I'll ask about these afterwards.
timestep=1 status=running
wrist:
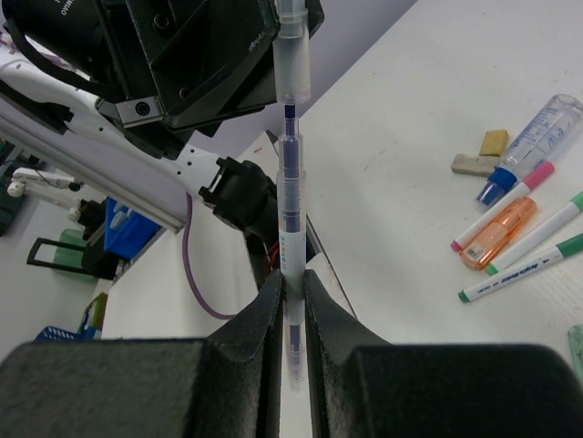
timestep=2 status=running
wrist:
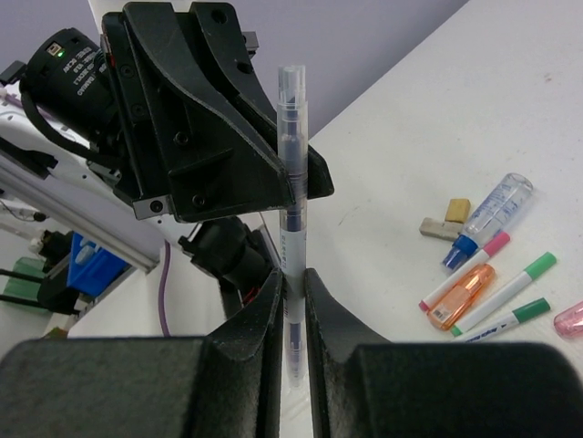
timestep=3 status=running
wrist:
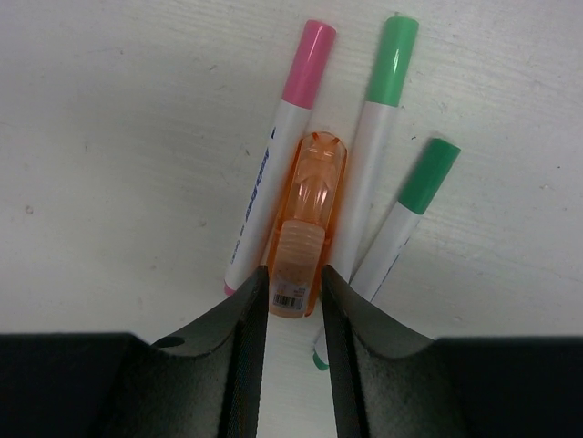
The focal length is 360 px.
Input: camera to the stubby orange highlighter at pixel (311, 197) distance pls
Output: 0.149 m
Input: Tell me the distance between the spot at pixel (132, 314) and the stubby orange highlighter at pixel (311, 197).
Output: 0.116 m
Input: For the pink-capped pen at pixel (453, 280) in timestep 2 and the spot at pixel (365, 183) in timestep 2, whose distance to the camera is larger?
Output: the spot at pixel (365, 183) in timestep 2
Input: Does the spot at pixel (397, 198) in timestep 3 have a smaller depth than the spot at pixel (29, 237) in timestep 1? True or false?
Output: true
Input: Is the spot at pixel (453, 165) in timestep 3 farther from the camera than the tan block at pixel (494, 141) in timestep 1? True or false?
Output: false
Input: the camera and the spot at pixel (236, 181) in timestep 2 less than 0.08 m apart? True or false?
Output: false
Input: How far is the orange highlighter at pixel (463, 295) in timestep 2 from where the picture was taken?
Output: 0.369 m
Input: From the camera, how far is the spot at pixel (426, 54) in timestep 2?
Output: 0.678 m
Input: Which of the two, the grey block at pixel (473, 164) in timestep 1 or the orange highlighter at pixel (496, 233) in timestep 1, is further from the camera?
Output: the grey block
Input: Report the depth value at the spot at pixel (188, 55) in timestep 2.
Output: 0.150 m
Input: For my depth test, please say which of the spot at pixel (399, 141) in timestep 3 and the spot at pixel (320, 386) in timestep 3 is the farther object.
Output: the spot at pixel (320, 386) in timestep 3
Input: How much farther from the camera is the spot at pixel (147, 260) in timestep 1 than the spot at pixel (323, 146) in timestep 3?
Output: 0.740 m
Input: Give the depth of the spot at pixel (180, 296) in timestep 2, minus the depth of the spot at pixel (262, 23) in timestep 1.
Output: 0.603 m
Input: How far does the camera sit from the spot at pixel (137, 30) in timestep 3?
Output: 0.140 m
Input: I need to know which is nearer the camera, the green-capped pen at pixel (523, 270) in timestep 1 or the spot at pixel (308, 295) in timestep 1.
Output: the spot at pixel (308, 295) in timestep 1
